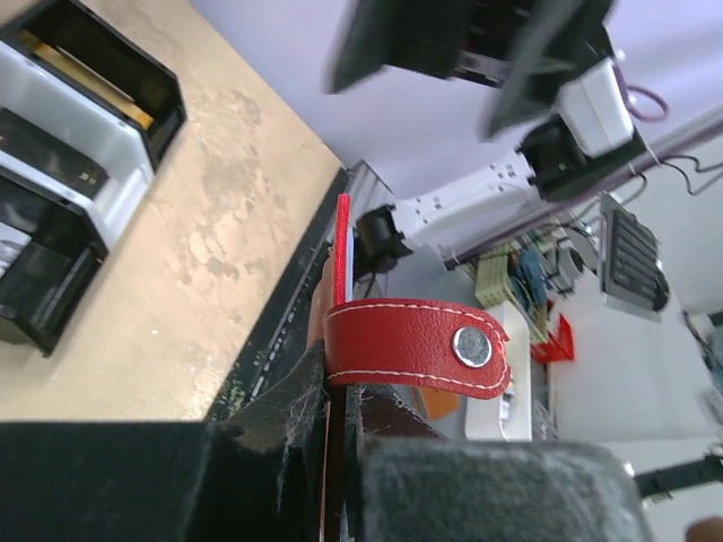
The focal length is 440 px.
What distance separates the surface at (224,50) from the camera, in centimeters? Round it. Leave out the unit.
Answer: 76
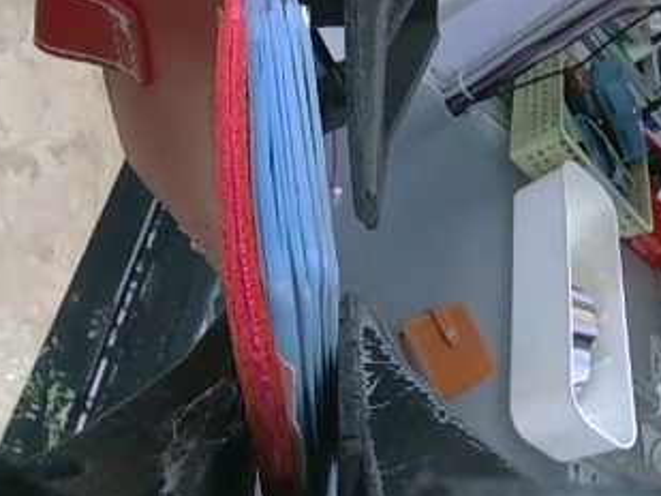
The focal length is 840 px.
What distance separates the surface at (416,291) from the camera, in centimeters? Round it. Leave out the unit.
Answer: 81
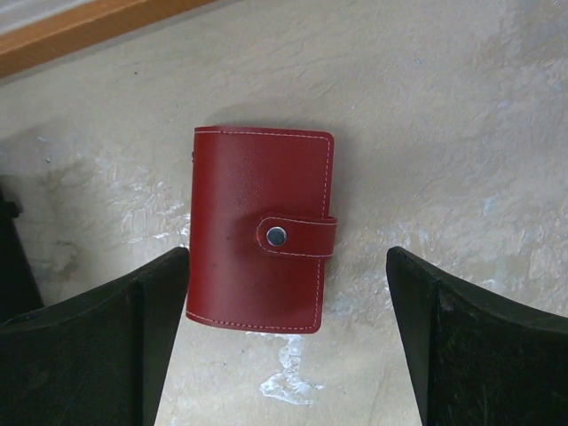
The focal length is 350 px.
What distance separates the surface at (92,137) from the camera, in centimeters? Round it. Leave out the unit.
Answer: 20
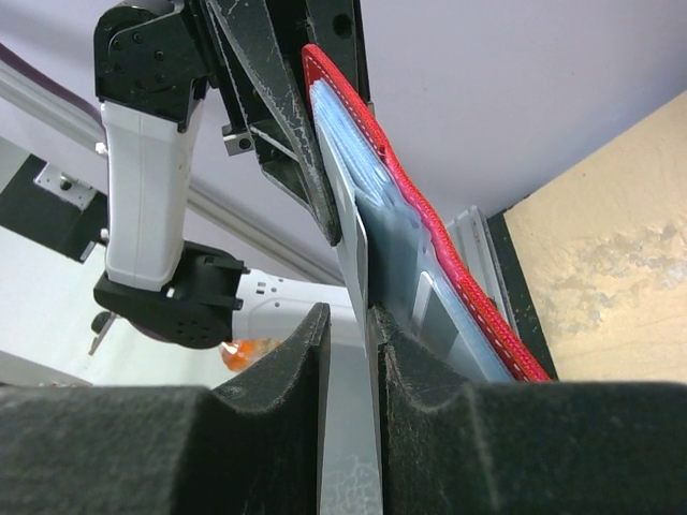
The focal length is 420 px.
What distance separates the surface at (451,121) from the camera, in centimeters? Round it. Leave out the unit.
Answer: 61
